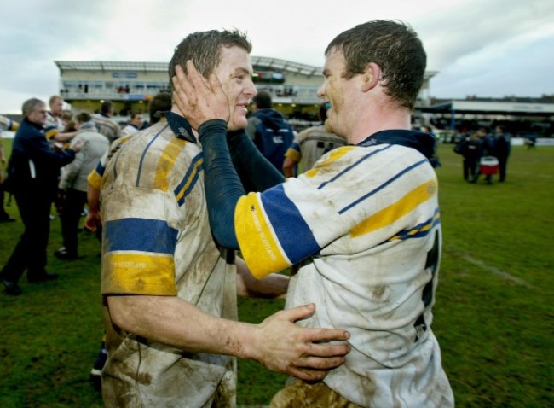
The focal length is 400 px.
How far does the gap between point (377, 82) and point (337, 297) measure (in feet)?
2.78

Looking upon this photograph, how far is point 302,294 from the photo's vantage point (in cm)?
153

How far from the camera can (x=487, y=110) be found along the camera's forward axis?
56094 millimetres

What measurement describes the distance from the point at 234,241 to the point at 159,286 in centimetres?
29

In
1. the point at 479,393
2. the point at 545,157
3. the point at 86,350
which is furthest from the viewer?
the point at 545,157

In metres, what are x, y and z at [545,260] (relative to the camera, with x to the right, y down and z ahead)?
(4.32, 0.91, 6.44)

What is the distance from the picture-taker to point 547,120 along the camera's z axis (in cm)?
6262

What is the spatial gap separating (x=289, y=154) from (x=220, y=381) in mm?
5162

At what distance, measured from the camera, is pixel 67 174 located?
254 inches

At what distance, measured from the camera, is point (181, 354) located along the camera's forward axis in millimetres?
1657

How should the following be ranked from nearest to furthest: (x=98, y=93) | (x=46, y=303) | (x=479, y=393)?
(x=479, y=393), (x=46, y=303), (x=98, y=93)

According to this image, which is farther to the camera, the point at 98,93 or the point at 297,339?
the point at 98,93

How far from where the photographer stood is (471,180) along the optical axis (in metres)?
15.9

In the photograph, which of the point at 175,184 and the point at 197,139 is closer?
the point at 175,184

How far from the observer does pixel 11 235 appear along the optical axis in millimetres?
8016

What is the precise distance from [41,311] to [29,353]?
1048 millimetres

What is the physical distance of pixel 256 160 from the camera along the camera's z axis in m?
2.22

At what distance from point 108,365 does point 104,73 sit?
8729cm

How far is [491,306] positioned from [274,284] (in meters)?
3.74

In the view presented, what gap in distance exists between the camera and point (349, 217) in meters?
1.31

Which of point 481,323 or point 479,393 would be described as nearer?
point 479,393

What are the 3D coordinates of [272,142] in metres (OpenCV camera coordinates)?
(-0.08, -1.05, 6.82)

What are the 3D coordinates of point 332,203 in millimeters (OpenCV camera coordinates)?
(182, -1, 1309)
